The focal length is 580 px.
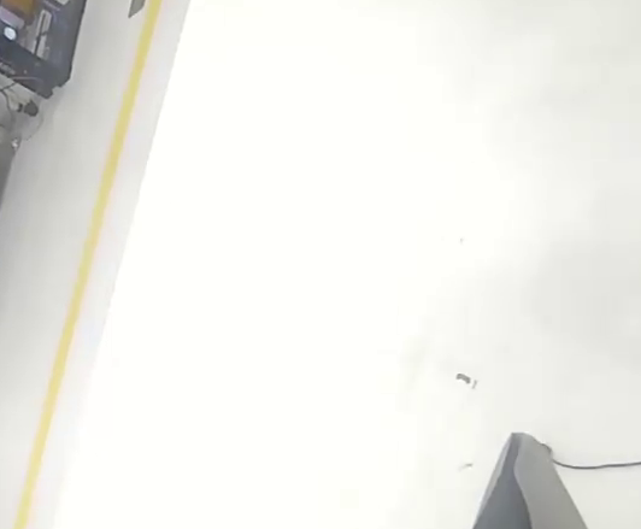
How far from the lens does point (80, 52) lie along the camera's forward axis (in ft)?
8.967

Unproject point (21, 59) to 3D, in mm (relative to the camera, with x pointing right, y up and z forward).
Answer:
(-1325, 920, 2633)

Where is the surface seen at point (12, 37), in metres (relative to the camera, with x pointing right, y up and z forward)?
(-1.355, 1.011, 2.628)

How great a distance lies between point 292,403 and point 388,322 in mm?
82

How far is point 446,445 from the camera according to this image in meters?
0.300

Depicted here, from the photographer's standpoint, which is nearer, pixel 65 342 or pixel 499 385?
pixel 499 385

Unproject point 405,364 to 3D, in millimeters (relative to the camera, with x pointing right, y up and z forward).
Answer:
(48, -56, 334)

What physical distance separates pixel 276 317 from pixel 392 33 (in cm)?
20.4

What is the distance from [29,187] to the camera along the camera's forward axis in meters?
2.692

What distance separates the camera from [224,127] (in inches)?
21.12

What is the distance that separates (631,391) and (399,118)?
0.223 m

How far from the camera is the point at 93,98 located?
2.476 m

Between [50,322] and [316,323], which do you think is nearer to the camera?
[316,323]

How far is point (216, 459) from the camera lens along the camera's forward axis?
397 mm

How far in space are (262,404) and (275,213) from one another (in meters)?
0.145

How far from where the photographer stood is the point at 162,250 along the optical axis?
1.761ft

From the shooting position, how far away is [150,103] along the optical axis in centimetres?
213.0

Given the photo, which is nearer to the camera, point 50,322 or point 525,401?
point 525,401

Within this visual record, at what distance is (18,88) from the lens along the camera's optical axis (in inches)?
111.50

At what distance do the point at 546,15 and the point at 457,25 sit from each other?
0.189ft

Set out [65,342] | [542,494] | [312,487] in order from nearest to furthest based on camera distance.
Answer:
[542,494] < [312,487] < [65,342]

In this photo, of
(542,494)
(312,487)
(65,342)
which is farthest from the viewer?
(65,342)
